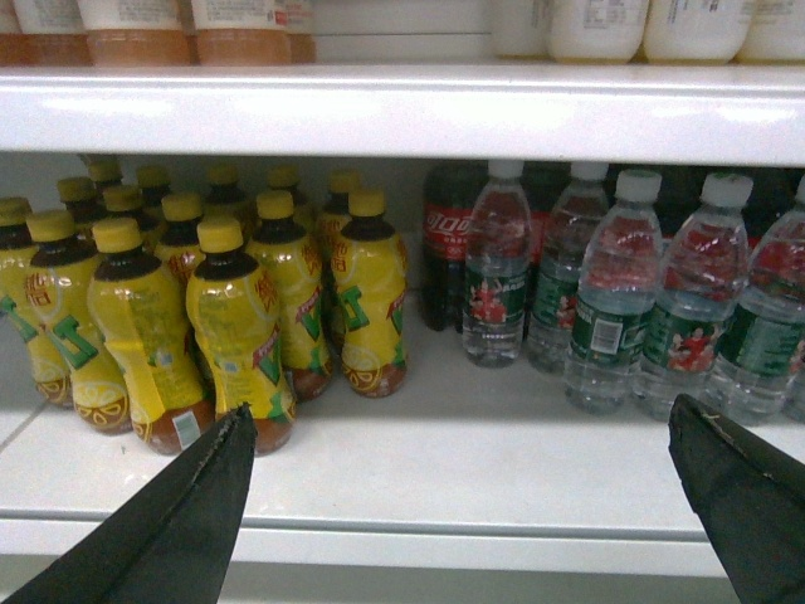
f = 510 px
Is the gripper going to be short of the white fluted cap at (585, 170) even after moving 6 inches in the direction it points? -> Yes
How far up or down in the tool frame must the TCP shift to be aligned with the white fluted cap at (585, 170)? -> 1.8 inches down
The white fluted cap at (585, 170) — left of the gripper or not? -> No
